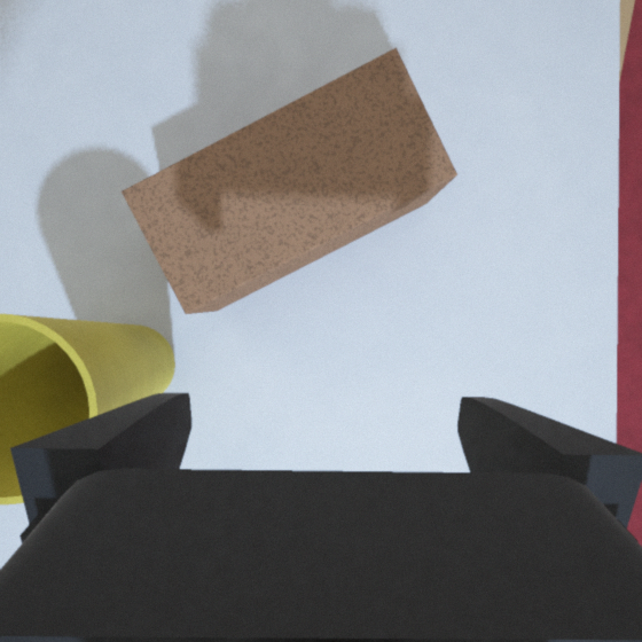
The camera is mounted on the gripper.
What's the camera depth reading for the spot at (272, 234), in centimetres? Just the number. 20.0
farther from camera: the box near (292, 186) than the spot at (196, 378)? no
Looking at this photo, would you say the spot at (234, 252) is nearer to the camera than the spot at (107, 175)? yes
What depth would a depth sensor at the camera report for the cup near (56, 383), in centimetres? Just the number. 22.7
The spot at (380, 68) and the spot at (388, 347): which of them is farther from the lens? spot at (388, 347)
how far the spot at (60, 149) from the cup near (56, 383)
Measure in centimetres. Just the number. 15.0
